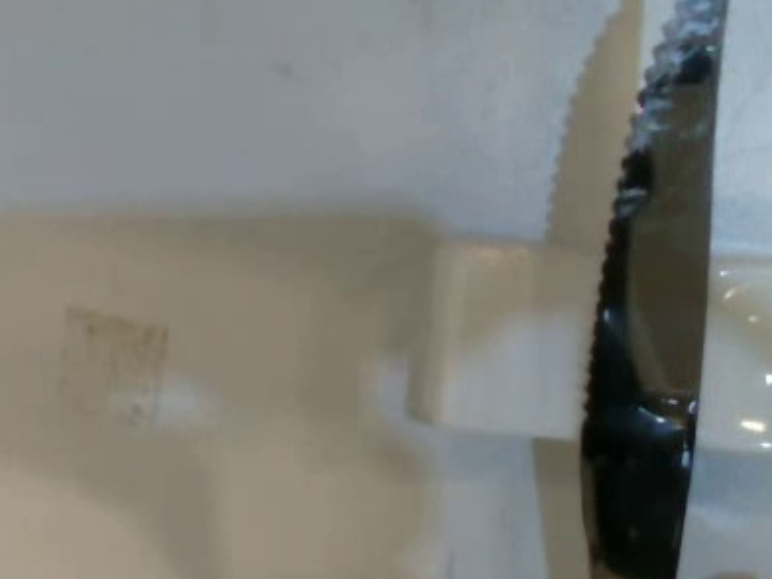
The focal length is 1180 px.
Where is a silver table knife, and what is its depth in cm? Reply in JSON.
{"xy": [655, 279], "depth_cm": 18.1}
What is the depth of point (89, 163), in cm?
20.9
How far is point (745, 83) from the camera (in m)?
0.20
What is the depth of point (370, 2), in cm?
19.9
